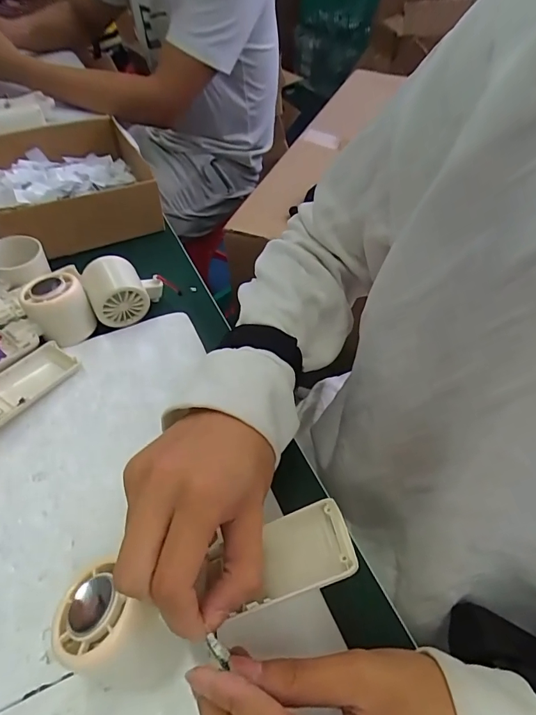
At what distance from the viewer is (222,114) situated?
859mm

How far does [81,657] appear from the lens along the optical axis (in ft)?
0.688

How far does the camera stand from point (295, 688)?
7.71 inches

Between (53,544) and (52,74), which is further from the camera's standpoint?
(52,74)

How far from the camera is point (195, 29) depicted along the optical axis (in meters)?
0.669

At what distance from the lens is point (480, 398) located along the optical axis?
231mm

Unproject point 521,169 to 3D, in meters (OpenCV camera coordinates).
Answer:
(0.115, -0.085, 0.190)

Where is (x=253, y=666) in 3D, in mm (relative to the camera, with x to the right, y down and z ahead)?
(-7, 151, 204)

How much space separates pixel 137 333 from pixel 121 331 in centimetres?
1.7

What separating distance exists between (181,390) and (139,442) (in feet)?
0.194

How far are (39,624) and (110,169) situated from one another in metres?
0.532

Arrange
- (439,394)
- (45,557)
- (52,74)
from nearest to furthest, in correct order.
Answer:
1. (439,394)
2. (45,557)
3. (52,74)

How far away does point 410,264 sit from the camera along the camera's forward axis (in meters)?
0.236

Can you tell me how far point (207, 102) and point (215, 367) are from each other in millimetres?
749

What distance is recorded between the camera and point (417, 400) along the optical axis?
0.280 m

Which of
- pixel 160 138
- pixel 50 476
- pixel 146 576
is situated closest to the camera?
pixel 146 576

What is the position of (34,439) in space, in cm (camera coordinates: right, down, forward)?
(-19.6, 6.8, 35.1)

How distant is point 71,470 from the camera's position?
0.336 meters

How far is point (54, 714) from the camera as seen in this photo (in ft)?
0.801

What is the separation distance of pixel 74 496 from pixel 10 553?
0.173 ft

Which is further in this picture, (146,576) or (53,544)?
(53,544)

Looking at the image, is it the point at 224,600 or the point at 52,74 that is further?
the point at 52,74

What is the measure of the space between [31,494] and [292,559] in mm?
212
